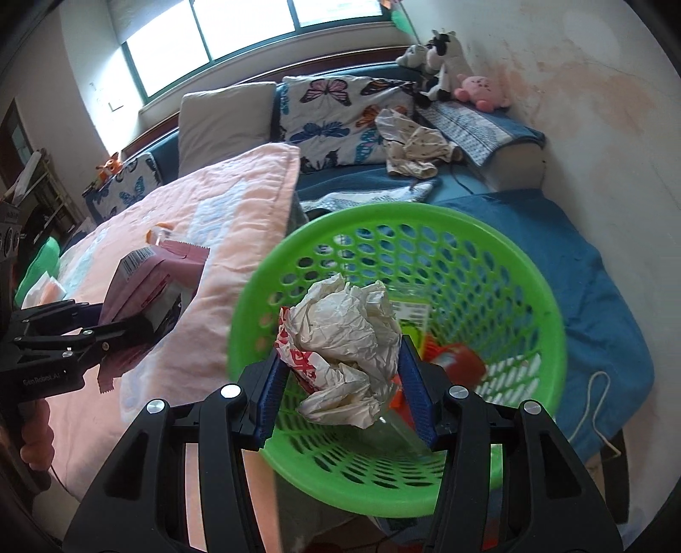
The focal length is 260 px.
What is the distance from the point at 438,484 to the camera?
119 millimetres

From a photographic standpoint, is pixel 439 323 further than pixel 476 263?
Yes

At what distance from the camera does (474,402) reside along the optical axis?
0.068 metres

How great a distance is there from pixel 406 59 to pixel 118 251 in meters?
1.311

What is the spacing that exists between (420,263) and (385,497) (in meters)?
0.242

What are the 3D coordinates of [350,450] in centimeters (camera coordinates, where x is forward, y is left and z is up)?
(20.6, -0.7, -16.4)

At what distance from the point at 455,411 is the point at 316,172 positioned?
1036 millimetres

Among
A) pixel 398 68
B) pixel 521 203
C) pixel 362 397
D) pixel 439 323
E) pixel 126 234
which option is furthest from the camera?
pixel 398 68

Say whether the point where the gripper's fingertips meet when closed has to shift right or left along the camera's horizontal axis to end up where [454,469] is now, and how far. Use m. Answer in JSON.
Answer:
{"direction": "right", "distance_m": 0.026}

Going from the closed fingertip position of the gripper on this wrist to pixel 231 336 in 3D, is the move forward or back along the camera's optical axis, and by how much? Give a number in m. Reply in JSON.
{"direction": "forward", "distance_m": 0.058}

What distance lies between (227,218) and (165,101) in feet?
6.478

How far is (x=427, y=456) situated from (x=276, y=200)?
0.358m

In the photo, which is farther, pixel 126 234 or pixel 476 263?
pixel 126 234

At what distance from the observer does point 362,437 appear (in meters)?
0.228

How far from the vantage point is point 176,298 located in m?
0.141

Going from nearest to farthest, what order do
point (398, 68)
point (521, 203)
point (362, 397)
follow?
1. point (362, 397)
2. point (521, 203)
3. point (398, 68)

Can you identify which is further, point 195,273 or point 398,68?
point 398,68

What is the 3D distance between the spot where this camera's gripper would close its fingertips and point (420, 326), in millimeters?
177

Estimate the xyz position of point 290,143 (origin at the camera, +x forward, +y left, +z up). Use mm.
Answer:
(1016, 225, 561)

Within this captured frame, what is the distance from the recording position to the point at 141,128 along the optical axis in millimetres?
1387

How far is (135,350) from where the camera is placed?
4.81 inches

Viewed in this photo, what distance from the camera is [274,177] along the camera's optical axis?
0.384m

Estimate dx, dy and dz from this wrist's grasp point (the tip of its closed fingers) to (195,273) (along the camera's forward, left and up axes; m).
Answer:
(0.016, 0.092, 0.037)

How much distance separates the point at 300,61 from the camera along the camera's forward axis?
1.329 m

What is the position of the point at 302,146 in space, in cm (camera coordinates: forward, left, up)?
(99.7, 16.7, 53.4)

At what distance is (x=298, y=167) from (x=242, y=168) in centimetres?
11.6

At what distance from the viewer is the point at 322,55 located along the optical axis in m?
1.311
